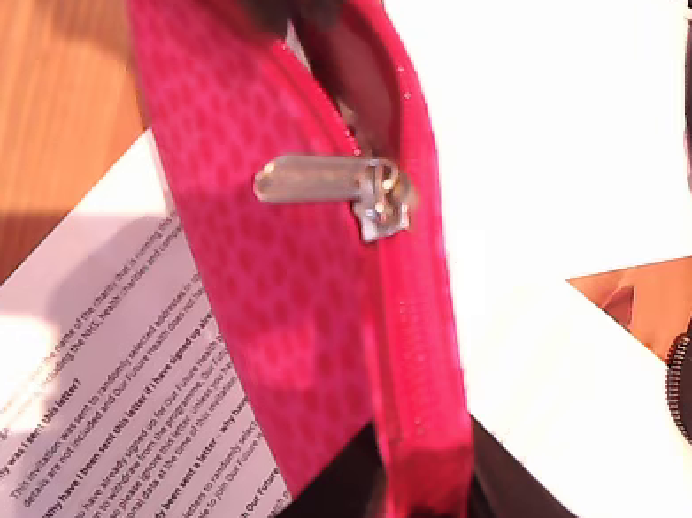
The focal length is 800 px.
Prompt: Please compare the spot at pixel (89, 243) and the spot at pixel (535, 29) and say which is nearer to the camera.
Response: spot at pixel (89, 243)

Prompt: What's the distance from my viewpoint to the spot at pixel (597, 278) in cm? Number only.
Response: 35.4

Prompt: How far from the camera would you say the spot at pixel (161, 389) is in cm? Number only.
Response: 29.7

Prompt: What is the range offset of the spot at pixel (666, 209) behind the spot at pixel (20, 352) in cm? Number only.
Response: 8.3

